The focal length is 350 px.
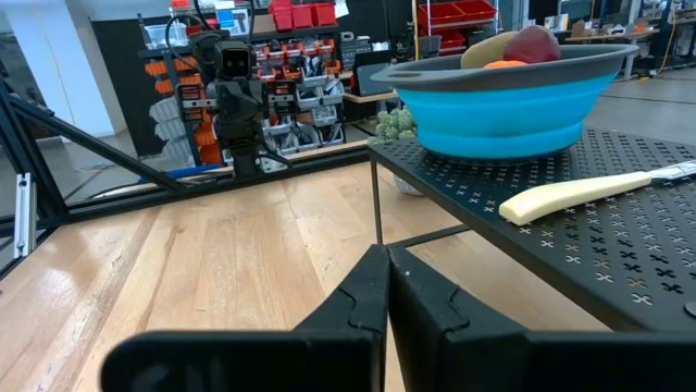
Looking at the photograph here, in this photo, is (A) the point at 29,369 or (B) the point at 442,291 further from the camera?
(A) the point at 29,369

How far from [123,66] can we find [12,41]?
1333 millimetres

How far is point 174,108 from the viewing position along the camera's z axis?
8.318ft

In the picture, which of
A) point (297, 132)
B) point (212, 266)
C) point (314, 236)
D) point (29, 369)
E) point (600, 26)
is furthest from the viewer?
point (600, 26)

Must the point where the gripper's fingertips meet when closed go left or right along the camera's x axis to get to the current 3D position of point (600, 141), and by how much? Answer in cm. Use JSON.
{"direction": "right", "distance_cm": 21.2}

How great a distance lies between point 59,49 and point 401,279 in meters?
4.78

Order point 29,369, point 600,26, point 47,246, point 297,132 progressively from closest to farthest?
1. point 29,369
2. point 47,246
3. point 297,132
4. point 600,26

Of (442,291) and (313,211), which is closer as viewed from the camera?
(442,291)

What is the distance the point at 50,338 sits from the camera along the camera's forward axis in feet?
1.09

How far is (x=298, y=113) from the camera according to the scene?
7.869 feet

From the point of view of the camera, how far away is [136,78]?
3.18 meters

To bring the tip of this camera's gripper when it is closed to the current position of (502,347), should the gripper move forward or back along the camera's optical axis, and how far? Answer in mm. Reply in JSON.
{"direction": "back", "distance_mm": 70}

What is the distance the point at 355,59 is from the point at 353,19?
1.01m

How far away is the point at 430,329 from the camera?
0.207 ft

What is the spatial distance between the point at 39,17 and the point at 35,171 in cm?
414.2

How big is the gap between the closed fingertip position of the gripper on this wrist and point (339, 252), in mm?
304

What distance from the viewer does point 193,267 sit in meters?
0.42

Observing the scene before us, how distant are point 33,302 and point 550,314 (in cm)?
52.8

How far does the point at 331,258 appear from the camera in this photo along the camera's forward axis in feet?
1.31

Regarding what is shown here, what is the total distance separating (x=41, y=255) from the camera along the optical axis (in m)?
0.49

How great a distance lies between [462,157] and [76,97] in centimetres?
465.1

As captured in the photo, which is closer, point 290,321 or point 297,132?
point 290,321

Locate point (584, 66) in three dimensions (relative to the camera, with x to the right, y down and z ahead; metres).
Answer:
(0.166, -0.092, 0.245)

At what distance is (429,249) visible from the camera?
38.2 centimetres

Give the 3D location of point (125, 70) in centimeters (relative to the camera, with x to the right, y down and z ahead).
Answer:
(-202.6, -115.2, 314.0)

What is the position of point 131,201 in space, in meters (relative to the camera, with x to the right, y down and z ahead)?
(-0.383, 0.007, 0.610)

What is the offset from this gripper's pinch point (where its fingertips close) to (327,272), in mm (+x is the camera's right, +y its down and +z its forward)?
(-34, 62, 268)
